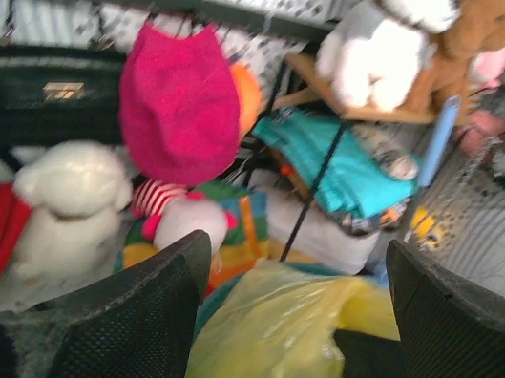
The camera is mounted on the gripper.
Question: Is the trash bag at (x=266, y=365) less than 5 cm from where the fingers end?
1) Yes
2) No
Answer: 2

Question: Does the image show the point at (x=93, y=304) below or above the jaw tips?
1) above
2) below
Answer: 2

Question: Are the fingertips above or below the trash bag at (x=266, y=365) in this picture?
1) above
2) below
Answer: 1

